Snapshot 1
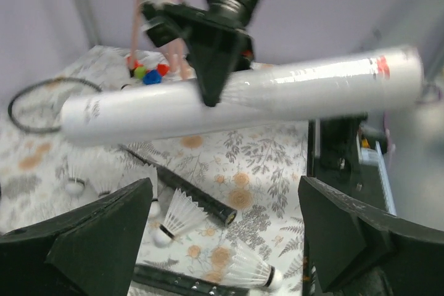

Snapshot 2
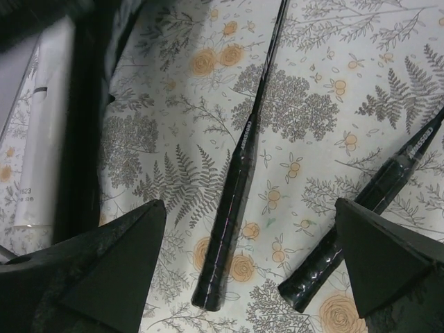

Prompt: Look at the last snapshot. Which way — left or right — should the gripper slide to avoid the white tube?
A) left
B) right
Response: B)

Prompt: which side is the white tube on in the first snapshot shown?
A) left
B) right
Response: B)

